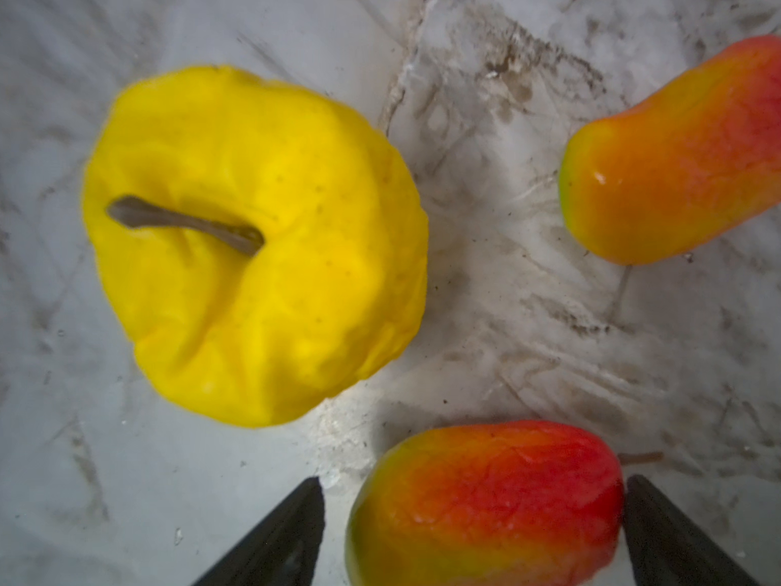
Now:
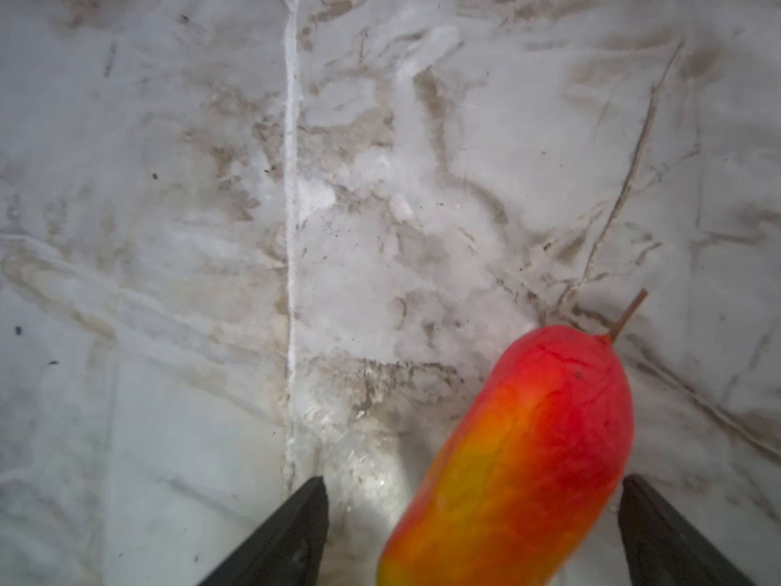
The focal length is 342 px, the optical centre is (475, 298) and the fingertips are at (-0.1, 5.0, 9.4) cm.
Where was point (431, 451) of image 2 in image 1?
[550, 138]
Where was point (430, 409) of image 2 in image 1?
[563, 102]
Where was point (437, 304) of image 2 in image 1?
[610, 6]
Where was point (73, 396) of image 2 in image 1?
out of view
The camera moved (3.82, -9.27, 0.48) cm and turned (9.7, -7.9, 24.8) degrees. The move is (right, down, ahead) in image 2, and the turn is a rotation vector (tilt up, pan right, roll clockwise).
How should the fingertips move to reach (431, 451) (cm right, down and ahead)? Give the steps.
Same point in image 1: (550, 138)
Lens distortion: small
Without the rotation = (550, 138) rotated by (-9.7, 7.9, -24.8) degrees = (533, 174)
Disparity in y = 174 - 451 = -277 px
Pixels from centre = 174 - 298 = -124 px
Depth = (focal length * move down - pixels from centre * move ahead) / disparity = (342 * (-9.27) - (-124) * 0.48) / (-277) = (-3170.34 - (-59.52)) / (-277) = -3110.82 / (-277) = 11.2 cm
Right of the camera ~ -1.5 cm
Down from the camera ~ 4.7 cm
Offset = (right, down, depth) - fingertips = (-1.5, 4.7, 11.2) - (-0.1, 5.0, 9.4) = (-1.4, -0.3, 1.8) cm
Between the fingers? no
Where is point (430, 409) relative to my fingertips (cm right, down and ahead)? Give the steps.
Same point in image 1: (563, 102)
Lens distortion: small
Without the rotation = (563, 102) rotated by (-9.7, 7.9, -24.8) degrees = (529, 141)
Disparity in y = 141 - 409 = -268 px
Pixels from centre = 141 - 298 = -157 px
Depth = (focal length * move down - pixels from centre * move ahead) / disparity = (342 * (-9.27) - (-157) * 0.48) / (-268) = (-3170.34 - (-75.36)) / (-268) = -3094.98 / (-268) = 11.5 cm
Right of the camera ~ -1.5 cm
Down from the camera ~ 3.5 cm
Offset = (right, down, depth) - fingertips = (-1.5, 3.5, 11.5) - (-0.1, 5.0, 9.4) = (-1.4, -1.5, 2.1) cm
Between the fingers? no
